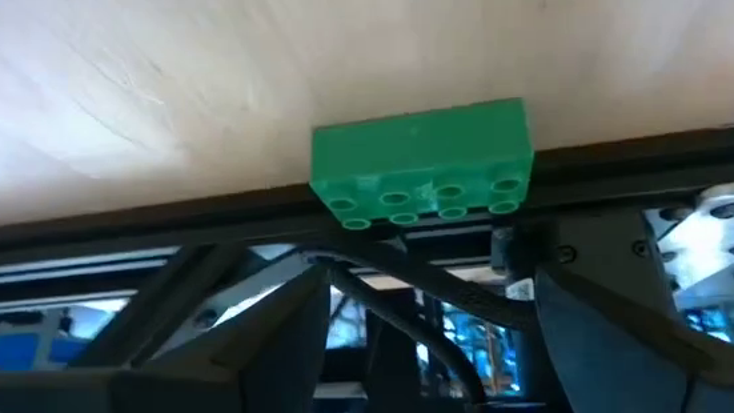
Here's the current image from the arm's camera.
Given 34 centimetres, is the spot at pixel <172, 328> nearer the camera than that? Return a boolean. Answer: True
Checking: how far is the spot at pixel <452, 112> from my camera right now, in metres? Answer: I'd estimate 0.120 metres.
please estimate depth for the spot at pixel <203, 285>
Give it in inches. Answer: 6.4 inches or so.
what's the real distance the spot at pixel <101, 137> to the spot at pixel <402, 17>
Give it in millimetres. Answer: I get 100 millimetres.
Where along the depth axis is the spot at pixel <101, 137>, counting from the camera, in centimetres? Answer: It's about 13.4 centimetres away.
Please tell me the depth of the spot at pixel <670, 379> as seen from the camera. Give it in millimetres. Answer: Its depth is about 58 millimetres.
